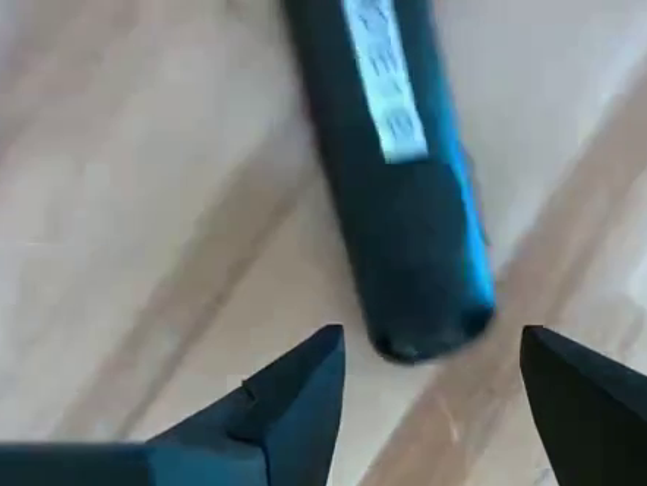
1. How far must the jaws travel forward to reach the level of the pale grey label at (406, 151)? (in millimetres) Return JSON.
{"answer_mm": 35}
